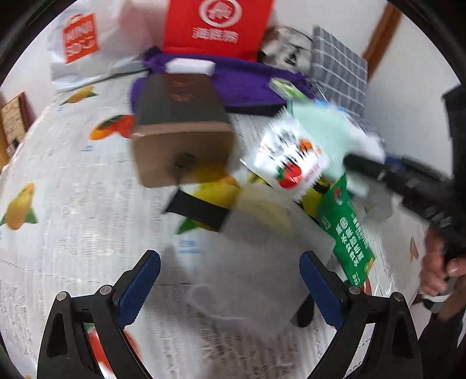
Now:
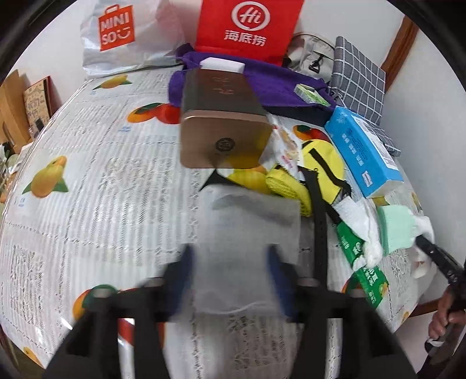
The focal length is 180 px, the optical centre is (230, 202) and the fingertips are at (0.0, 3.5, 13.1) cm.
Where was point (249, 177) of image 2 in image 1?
[218, 192]
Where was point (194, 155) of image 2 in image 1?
[153, 174]
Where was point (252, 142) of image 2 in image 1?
[214, 153]
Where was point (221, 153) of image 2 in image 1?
[182, 168]
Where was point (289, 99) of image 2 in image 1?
[262, 96]
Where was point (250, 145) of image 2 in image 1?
[212, 156]
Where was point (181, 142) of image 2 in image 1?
[137, 162]
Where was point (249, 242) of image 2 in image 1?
[214, 266]
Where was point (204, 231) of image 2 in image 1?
[167, 260]
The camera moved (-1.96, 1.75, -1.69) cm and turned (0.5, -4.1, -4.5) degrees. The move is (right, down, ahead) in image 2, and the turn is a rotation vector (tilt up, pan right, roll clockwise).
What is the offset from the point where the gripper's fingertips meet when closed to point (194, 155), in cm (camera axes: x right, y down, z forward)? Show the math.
In image 1: (153, 174)
Lens distortion: too large to triangulate
Depth by eye ≈ 16.2 cm
Right of the camera ≈ -3.3 cm
Down from the camera ≈ -4.4 cm
Offset = (right, down, depth) - fingertips = (-3.3, -4.4, 16.2) - (0.0, 3.5, 13.1) = (-3.3, -7.9, 3.1) cm
Would closing now pinch that exact spot? no
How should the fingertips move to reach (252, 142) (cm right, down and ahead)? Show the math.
In image 1: (214, 153)
Lens distortion: too large to triangulate
Depth by eye ≈ 15.9 cm
Right of the camera ≈ 2.1 cm
Down from the camera ≈ -5.5 cm
Offset = (right, down, depth) - fingertips = (2.1, -5.5, 15.9) - (0.0, 3.5, 13.1) = (2.1, -9.0, 2.8) cm
Would closing now pinch that exact spot? no
